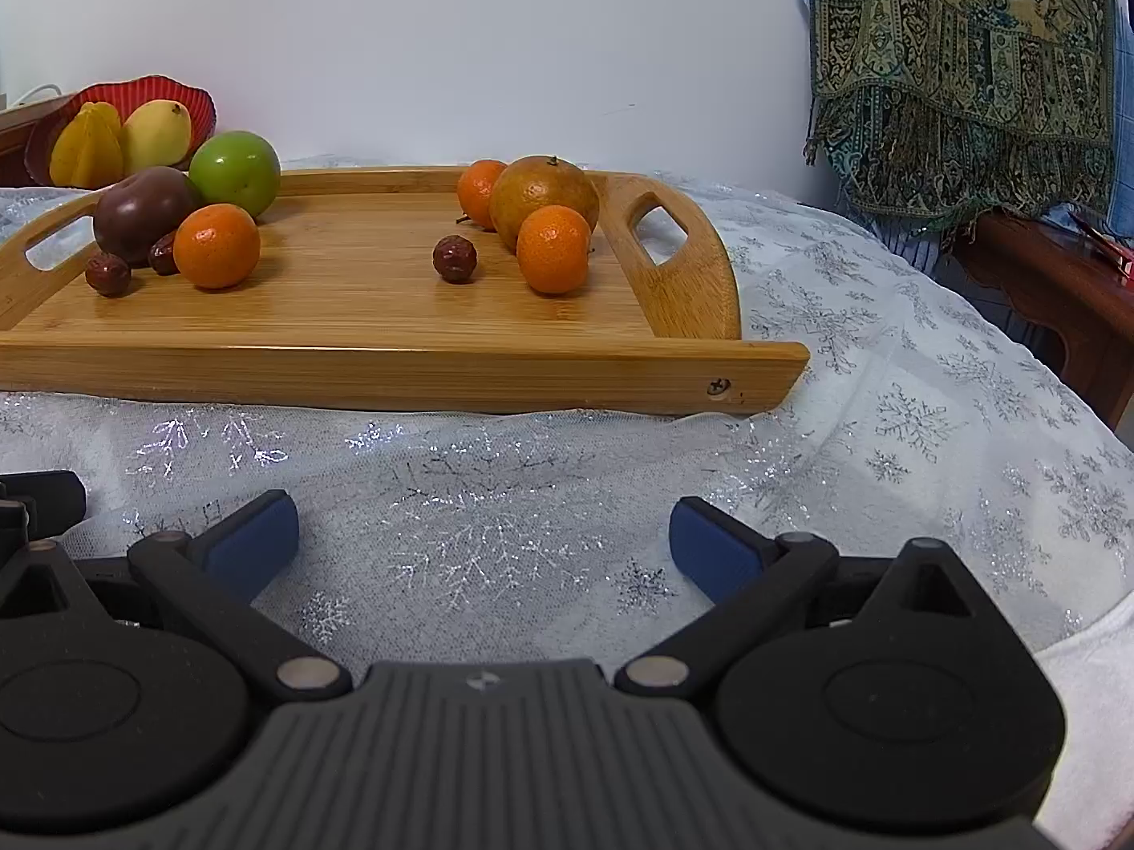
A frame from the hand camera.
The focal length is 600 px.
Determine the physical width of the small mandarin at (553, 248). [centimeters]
3.0 centimeters

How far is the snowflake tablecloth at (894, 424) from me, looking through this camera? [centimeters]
19.0 centimeters

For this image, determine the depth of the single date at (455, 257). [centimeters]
25.5 centimeters

